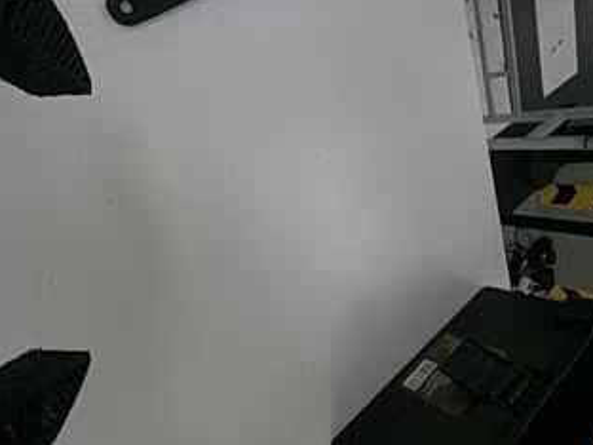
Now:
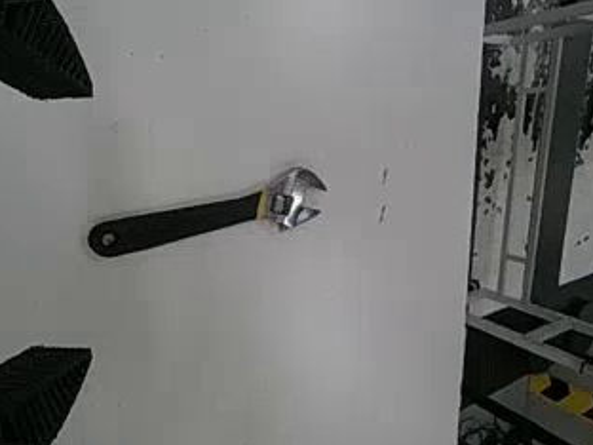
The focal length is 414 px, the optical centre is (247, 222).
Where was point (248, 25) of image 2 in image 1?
out of view
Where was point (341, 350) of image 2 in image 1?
[371, 108]
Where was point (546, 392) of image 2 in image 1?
[556, 200]
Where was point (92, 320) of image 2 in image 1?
[140, 98]
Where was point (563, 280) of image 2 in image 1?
[547, 90]
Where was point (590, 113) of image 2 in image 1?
out of view
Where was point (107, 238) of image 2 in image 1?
[125, 9]
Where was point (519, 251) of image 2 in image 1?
[500, 68]
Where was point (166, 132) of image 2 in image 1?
out of view
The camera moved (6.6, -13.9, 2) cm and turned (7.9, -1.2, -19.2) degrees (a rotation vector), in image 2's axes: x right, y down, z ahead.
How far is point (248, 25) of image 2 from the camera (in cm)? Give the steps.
Same point in image 1: out of view, so can't triangulate
Estimated depth ≈ 30.7 cm
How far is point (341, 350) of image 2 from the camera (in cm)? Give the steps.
Same point in image 1: (371, 108)
Lens distortion: small
With the camera's turn undone = (371, 108) rotated by (-7.9, 1.2, 19.2) degrees = (399, 213)
Parallax in y = 213 - 350 = -137 px
Pixels from centre = 213 - 222 = -9 px
Depth = (focal length * move down - pixels from centre * move ahead) / parallax = (414 * (-13.9) - (-9) * 2) / (-137) = (-5754.6 - (-18)) / (-137) = -5736.6 / (-137) = 41.9 cm
